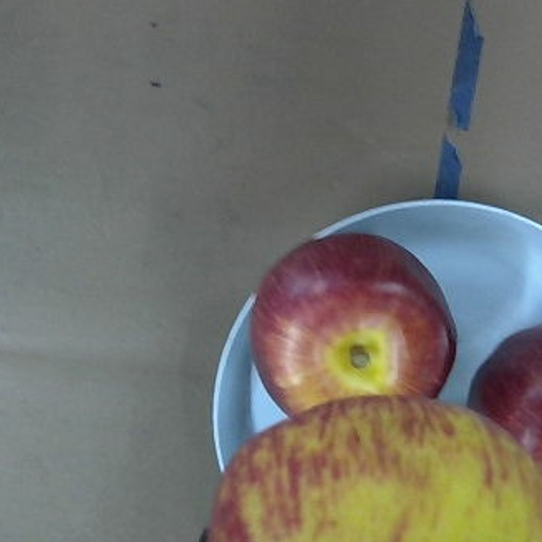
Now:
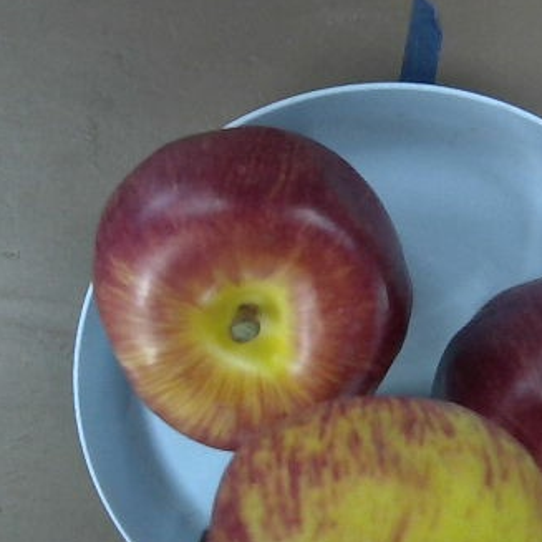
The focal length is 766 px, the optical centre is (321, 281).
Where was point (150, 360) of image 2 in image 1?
[300, 381]
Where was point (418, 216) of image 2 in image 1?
[449, 286]
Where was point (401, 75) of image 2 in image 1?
[435, 193]
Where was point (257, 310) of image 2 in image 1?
[364, 348]
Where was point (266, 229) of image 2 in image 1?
[375, 297]
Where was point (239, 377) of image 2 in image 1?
[356, 390]
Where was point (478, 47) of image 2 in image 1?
[485, 173]
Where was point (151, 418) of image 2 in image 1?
hidden
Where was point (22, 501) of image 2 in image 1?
[159, 508]
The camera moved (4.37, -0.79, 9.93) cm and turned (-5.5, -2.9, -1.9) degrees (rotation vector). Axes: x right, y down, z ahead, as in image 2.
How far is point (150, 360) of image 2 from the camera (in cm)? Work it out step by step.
Match in image 1: (300, 381)
Lens distortion: small
With the camera's turn undone = (300, 381) rotated by (5.5, 2.9, 1.9) degrees = (337, 307)
Shift in x = 337 - 150 = 187 px
Pixels from centre = 337 - 321 = 16 px
Depth = (focal length * move right - pixels from centre * move ahead) / shift = (766 * 4.37 - 16 * 9.93) / 187 = (3347.42 - 158.88) / 187 = 3188.54 / 187 = 17.1 cm
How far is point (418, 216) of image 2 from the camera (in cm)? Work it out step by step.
Match in image 1: (449, 286)
Lens distortion: small
With the camera's turn undone = (449, 286) rotated by (5.5, 2.9, 1.9) degrees = (491, 217)
Shift in x = 491 - 418 = 73 px
Pixels from centre = 491 - 321 = 170 px
Depth = (focal length * move right - pixels from centre * move ahead) / shift = (766 * 4.37 - 170 * 9.93) / 73 = (3347.42 - 1688.1) / 73 = 1659.32 / 73 = 22.7 cm
